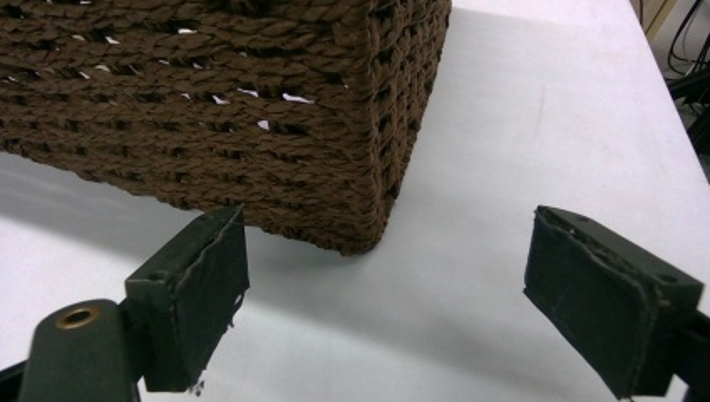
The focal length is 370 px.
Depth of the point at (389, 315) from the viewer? About 125 millimetres.
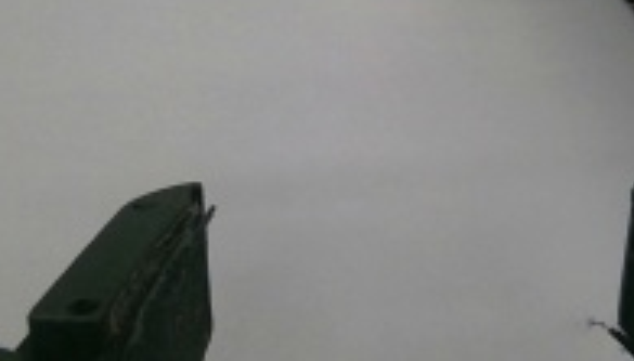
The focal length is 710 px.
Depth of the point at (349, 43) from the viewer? About 252 millimetres.
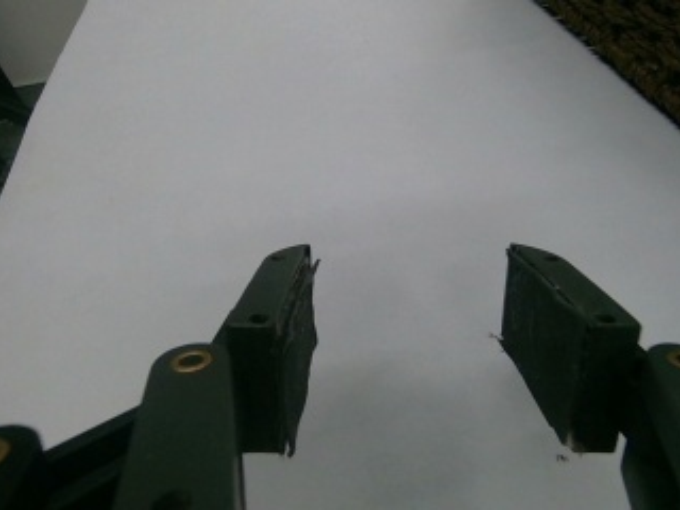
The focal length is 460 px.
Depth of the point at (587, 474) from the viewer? About 106 millimetres.
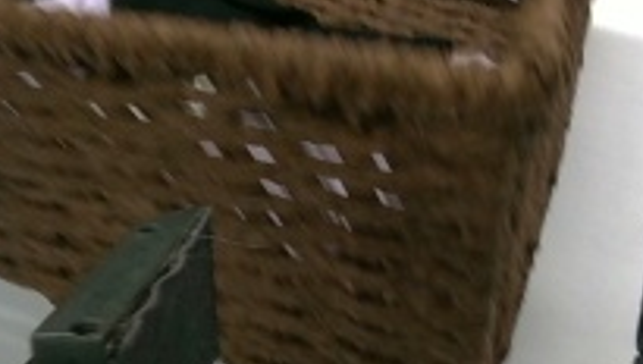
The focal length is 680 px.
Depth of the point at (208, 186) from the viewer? About 153 millimetres.
